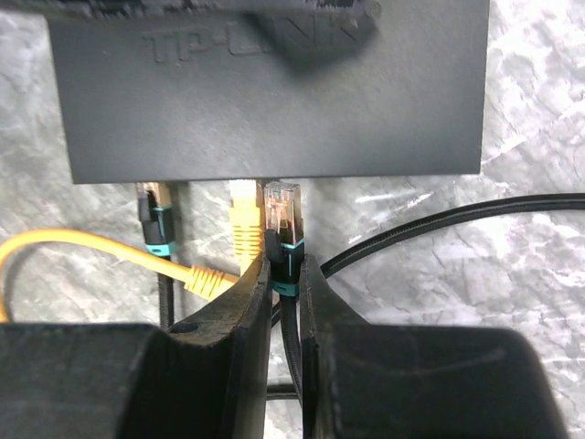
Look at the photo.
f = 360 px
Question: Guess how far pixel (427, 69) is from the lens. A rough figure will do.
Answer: 116 mm

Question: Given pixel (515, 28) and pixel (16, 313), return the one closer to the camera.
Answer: Pixel (515, 28)

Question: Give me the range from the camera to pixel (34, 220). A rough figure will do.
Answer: 187 mm

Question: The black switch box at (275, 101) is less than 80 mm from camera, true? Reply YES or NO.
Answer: NO

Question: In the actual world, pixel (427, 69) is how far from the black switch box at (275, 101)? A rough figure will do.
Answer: 52 mm

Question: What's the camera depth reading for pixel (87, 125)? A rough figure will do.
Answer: 142 mm

